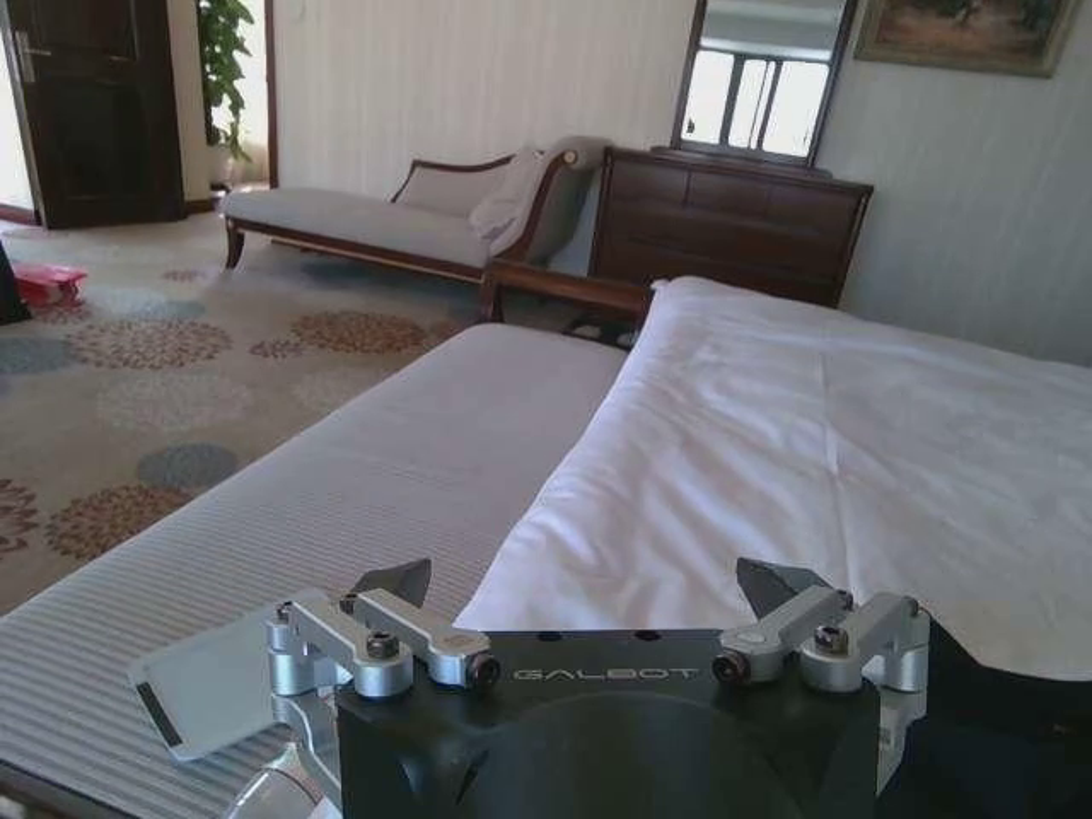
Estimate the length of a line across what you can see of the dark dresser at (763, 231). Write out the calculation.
Actual size ≈ 111.5 cm
Opposite edges: (600, 209), (854, 244)
Size in the image = √((854 - 600)² + (244 - 209)²) = 256 px
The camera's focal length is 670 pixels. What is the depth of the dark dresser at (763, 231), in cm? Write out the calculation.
Distance = focal length · actual size / size in the image = 670 · 111.5 / 256 = 291.8 cm
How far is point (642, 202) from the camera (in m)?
3.04
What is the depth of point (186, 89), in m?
4.26
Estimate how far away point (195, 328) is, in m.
2.67
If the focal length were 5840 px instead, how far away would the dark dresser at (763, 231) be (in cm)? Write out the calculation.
Distance = focal length · actual size / size in the image = 5840 · 111.5 / 256 = 2543.6 cm
